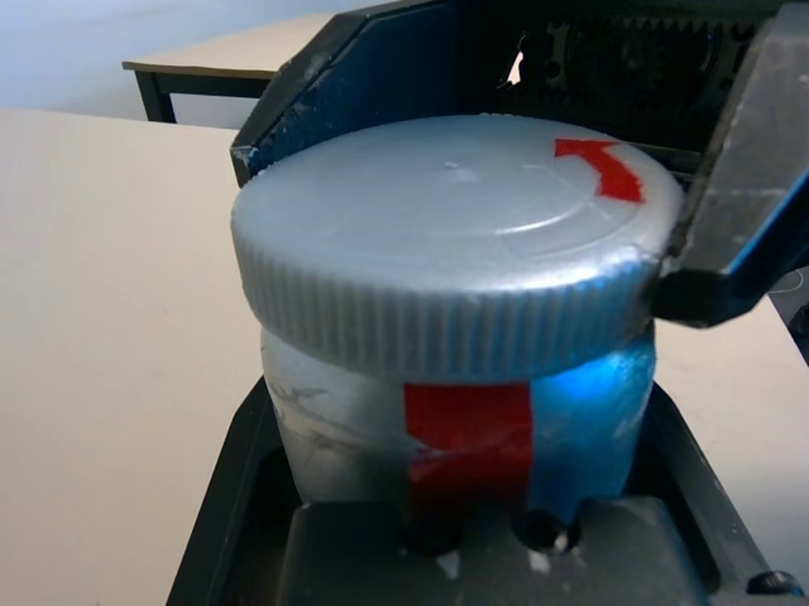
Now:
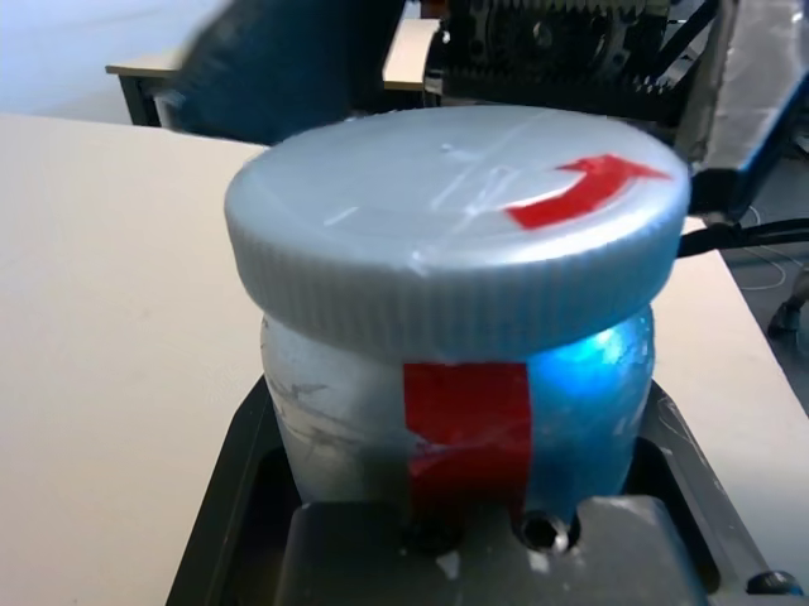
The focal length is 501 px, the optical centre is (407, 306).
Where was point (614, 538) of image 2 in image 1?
on the gripper
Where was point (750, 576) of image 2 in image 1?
on the gripper
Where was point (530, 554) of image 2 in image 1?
on the gripper
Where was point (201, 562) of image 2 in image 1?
on the gripper
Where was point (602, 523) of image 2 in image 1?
on the gripper
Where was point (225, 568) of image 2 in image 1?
on the gripper
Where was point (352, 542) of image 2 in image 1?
on the gripper
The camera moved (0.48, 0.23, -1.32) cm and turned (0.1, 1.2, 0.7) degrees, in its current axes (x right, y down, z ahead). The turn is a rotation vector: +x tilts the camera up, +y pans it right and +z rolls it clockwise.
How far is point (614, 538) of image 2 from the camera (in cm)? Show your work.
In image 1: it moves with the camera, so can't triangulate
Depth ≈ 5.8 cm
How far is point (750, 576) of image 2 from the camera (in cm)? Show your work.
In image 1: it moves with the camera, so can't triangulate
Depth ≈ 6.2 cm
